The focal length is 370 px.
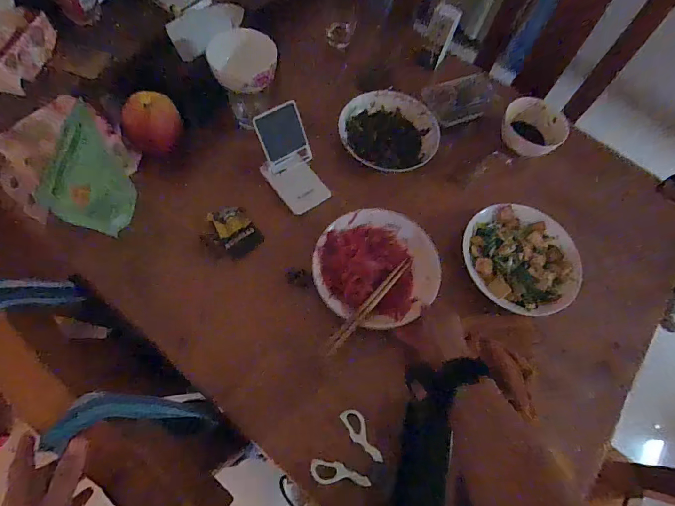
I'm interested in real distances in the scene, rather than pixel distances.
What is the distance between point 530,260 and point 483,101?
1.121ft

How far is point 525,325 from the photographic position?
23.66 inches

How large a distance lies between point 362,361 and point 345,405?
67 mm

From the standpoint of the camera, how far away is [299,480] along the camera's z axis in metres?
0.50

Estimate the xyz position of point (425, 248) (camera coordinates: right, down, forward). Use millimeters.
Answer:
(150, -7, 633)

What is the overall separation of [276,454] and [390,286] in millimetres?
295

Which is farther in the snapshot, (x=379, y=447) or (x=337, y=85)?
(x=337, y=85)

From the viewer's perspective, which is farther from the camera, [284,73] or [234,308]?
[284,73]

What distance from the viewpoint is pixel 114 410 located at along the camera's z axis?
41.4 centimetres

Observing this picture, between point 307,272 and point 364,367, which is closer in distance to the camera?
point 364,367

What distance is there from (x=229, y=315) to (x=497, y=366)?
1.351 ft

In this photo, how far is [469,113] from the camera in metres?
0.76

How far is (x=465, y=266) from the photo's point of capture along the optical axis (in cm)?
63.1

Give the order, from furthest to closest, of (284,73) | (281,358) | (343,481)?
(284,73) > (281,358) > (343,481)

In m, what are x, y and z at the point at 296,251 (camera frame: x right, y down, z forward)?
(-0.070, -0.003, 0.639)

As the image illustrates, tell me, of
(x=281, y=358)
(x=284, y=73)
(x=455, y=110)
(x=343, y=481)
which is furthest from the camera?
(x=284, y=73)

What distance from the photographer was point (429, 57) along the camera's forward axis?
0.82 meters

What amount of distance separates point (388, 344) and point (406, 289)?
97mm

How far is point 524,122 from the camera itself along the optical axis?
0.74 meters

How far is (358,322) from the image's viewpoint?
57.6 cm

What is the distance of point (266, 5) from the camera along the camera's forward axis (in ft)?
2.61

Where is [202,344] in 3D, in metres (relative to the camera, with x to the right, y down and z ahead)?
(-0.204, 0.139, 0.563)

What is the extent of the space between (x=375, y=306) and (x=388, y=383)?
11.5 cm
